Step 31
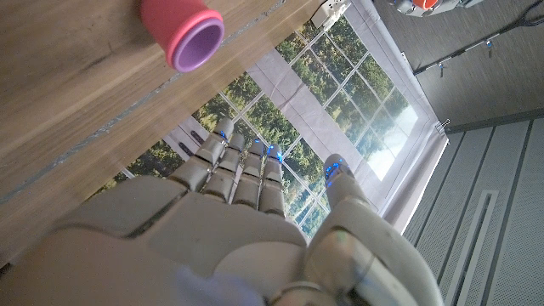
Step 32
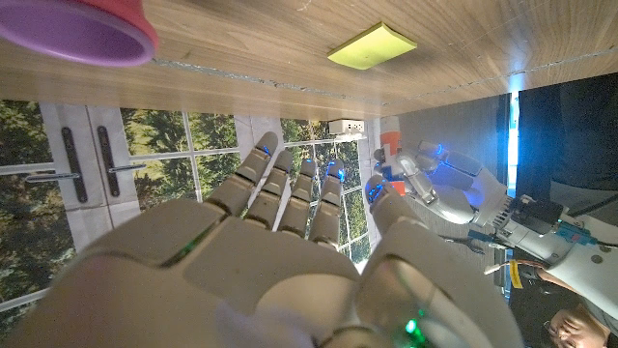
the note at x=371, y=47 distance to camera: 0.252 meters
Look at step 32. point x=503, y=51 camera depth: 0.306 meters
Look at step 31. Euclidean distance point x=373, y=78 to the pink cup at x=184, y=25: 0.896 meters
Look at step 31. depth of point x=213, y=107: 0.599 meters
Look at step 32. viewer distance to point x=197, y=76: 0.302 meters
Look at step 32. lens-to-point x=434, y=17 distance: 0.211 meters
